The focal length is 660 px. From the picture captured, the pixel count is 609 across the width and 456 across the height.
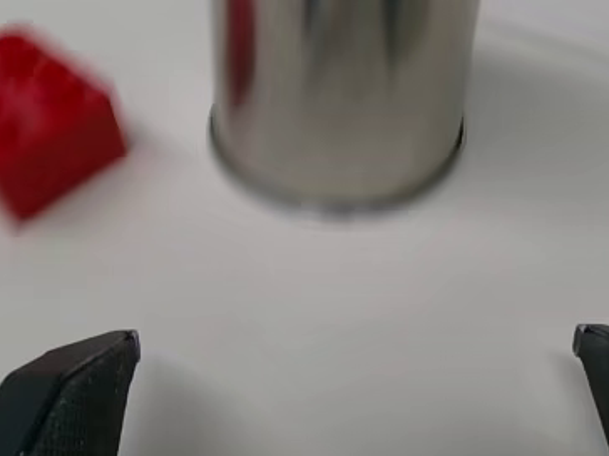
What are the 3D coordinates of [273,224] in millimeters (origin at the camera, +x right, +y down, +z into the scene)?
(-7, -1, 154)

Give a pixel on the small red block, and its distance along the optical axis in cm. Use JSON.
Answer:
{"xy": [19, 119], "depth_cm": 14.6}

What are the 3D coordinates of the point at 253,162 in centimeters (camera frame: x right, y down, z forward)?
(-1.2, -1.5, 15.8)

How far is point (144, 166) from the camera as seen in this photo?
0.17 metres

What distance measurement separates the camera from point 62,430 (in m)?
0.07

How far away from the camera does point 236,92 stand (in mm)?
149

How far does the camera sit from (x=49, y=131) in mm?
146

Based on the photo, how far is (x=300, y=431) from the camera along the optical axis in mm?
116

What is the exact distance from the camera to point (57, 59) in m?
0.16

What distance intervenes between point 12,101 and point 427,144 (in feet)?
0.31

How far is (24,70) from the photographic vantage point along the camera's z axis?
15.4cm

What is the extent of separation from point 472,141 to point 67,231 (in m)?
0.10

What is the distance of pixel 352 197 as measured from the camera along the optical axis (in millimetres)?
155

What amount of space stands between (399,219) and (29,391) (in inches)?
3.94

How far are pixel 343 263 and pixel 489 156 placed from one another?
49mm
